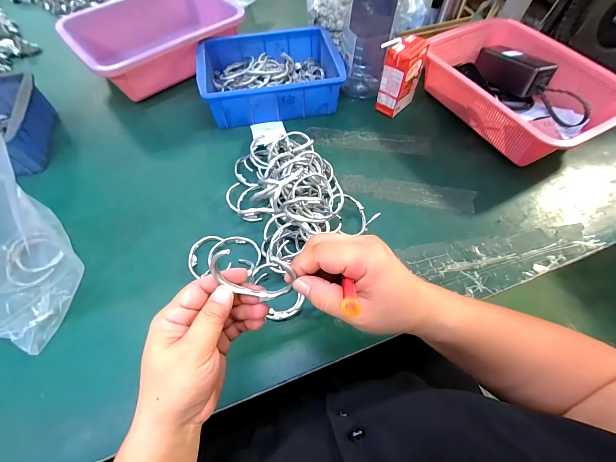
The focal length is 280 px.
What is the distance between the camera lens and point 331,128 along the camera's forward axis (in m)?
0.504

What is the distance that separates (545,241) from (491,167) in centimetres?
13.5

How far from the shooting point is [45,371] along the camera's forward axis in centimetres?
31.3

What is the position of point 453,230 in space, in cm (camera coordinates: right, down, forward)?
(20.8, -0.1, 40.2)

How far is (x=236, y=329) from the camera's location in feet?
0.844

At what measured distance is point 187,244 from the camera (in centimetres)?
38.9

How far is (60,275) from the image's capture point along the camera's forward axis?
0.363 metres

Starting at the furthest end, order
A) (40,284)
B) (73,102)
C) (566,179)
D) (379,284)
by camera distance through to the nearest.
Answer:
(73,102), (566,179), (40,284), (379,284)

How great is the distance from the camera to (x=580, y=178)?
1.433 feet

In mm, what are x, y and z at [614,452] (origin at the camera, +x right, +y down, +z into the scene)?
(175, 127, 161)

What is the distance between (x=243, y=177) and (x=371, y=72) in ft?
1.035

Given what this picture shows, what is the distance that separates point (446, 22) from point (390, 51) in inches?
10.67

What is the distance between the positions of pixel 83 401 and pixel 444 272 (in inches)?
17.52

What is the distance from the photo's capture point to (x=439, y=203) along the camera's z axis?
0.423 meters

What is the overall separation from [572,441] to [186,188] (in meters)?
0.483

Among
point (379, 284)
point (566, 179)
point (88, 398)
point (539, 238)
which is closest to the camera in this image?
point (379, 284)

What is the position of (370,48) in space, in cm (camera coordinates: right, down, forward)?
(11.1, -32.4, 49.9)

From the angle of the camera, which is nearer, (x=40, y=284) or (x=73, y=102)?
(x=40, y=284)

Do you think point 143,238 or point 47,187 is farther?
point 47,187

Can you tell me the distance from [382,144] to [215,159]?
285 millimetres

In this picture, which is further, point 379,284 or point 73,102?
point 73,102

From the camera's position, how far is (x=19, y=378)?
31.0 cm

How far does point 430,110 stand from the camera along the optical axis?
20.39 inches
